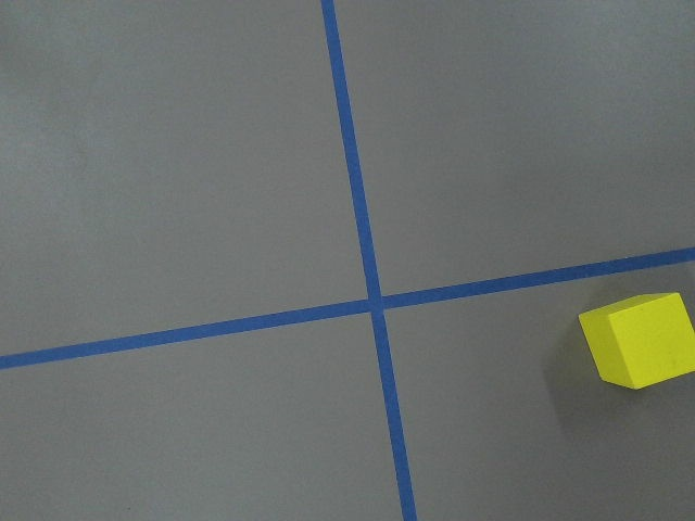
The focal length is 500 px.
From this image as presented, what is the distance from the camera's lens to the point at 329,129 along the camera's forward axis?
0.399 meters

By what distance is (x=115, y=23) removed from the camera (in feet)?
1.359

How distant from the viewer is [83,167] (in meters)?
0.404

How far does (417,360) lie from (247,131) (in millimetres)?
224

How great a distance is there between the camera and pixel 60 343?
15.47 inches

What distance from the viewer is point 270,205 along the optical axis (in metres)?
0.395

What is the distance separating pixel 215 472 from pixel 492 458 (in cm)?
20.7

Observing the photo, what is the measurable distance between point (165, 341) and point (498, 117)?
12.29 inches

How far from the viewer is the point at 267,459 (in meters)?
0.379

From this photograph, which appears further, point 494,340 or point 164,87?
point 164,87

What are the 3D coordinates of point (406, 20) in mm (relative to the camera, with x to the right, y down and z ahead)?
(48, -195, 405)

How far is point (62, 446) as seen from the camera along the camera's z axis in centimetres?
38.6

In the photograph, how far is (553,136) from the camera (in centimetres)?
39.1

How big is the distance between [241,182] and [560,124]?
25.4 centimetres

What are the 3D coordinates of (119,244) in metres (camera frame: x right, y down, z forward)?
(-0.179, -0.014, 0.398)

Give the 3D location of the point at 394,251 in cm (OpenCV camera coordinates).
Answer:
(3.6, -0.9, 38.9)

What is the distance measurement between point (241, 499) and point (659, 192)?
0.393 meters

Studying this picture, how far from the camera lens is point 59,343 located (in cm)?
39.3

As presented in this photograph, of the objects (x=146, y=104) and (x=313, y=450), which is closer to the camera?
(x=313, y=450)

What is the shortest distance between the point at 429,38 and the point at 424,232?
0.157m

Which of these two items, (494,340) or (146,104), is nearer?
(494,340)
